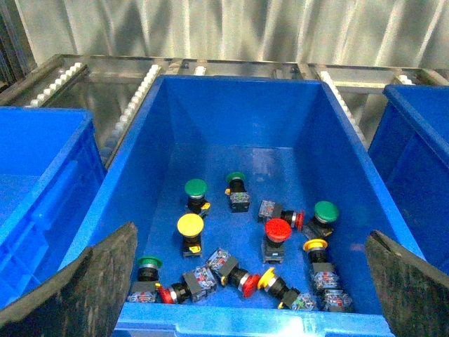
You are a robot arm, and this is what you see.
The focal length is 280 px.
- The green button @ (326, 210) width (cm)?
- Around 3.9 cm, I'd say.
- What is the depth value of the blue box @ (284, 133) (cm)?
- I'd estimate 66.5 cm.
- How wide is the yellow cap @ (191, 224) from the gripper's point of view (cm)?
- About 4.0 cm.
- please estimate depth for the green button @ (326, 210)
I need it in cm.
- Maybe 44.4 cm.
